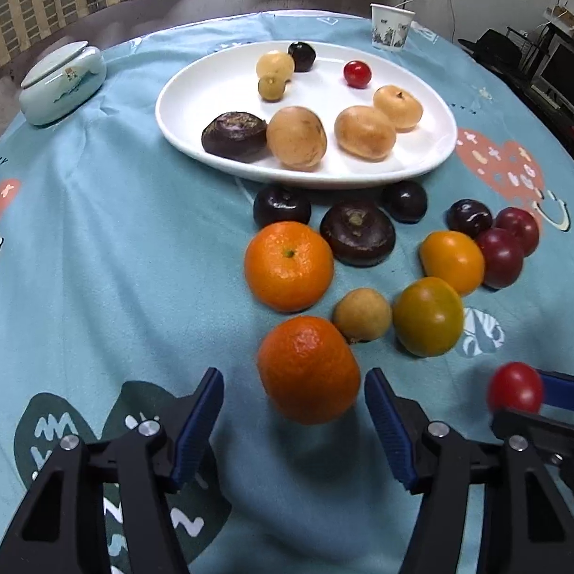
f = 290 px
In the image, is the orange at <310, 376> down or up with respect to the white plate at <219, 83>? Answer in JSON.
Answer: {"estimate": "down"}
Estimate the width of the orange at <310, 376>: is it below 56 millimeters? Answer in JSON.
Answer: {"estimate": true}
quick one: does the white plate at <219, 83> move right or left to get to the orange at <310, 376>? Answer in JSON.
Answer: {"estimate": "right"}
